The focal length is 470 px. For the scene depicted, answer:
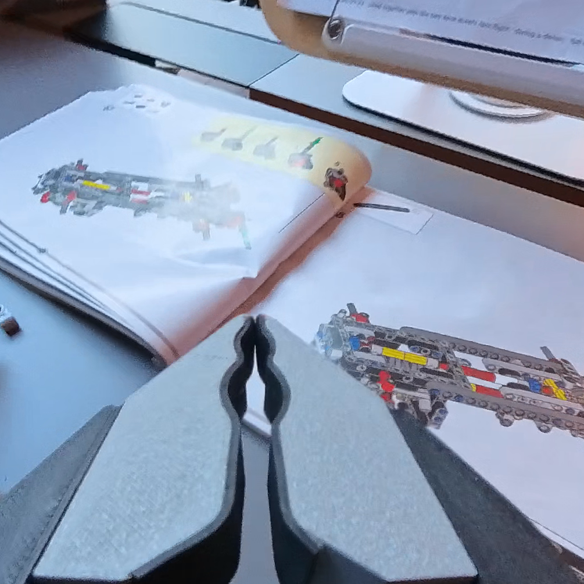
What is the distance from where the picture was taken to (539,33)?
0.968 ft

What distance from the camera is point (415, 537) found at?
0.067 m

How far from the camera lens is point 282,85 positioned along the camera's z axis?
454 millimetres

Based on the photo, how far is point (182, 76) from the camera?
0.473 meters

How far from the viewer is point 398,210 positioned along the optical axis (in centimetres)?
31.4

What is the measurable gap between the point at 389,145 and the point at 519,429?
0.245m

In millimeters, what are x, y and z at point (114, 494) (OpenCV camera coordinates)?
(-29, 33, 70)

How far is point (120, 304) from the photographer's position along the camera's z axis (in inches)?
8.94

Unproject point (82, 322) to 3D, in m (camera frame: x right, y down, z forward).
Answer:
(-0.115, 0.018, 0.246)

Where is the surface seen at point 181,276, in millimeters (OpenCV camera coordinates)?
(-60, -6, 249)

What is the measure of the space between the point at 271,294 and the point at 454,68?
6.83 inches

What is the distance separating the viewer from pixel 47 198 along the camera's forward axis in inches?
12.19

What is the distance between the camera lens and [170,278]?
248 mm

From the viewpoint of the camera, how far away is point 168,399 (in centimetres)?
9.4
